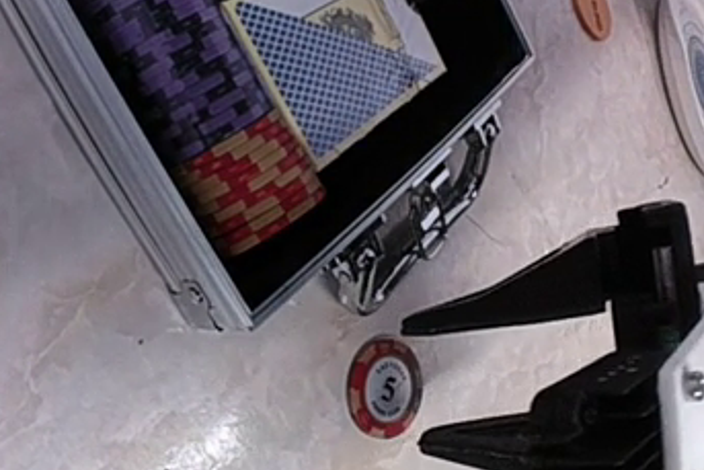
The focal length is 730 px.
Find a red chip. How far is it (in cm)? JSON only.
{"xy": [384, 380], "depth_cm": 27.4}
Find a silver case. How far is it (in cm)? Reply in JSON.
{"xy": [89, 103], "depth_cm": 19.8}
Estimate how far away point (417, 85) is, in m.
0.280
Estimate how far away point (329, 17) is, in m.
0.255
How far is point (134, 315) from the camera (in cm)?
21.9
